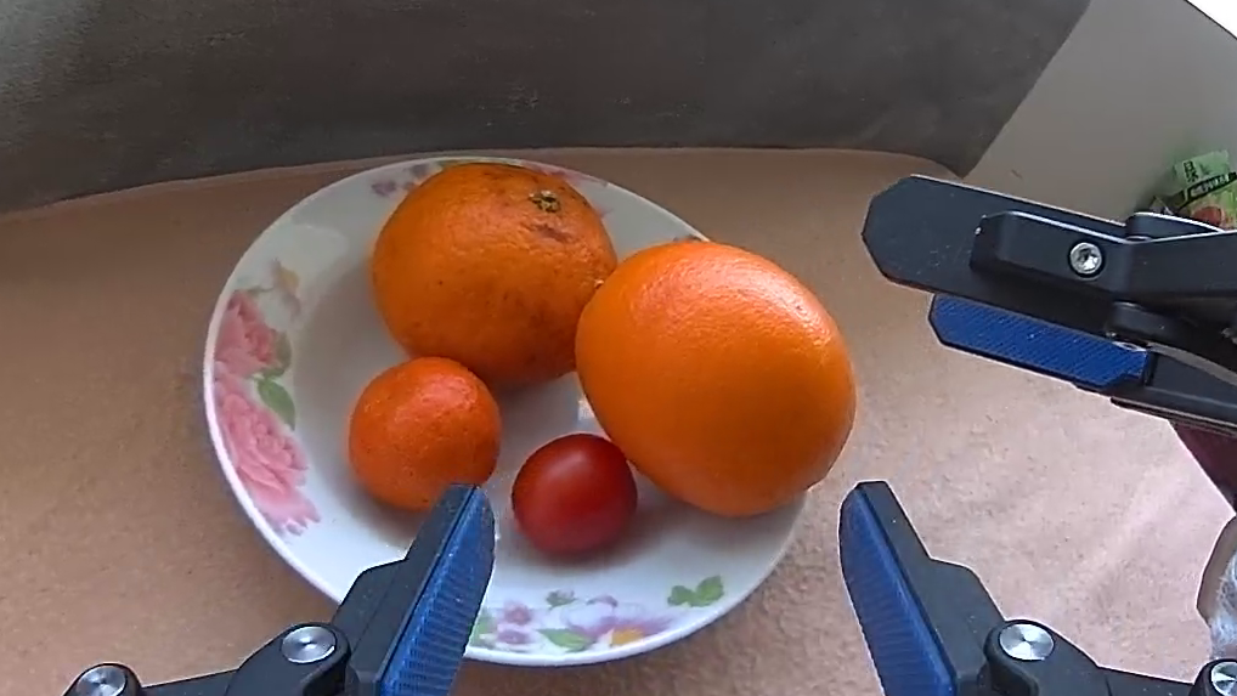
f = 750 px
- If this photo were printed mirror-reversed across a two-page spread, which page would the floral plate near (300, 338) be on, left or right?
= right
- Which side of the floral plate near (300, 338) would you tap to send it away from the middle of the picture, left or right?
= right
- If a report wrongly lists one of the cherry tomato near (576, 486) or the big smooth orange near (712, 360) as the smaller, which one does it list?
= the big smooth orange
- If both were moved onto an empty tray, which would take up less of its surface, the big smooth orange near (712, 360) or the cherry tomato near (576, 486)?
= the cherry tomato
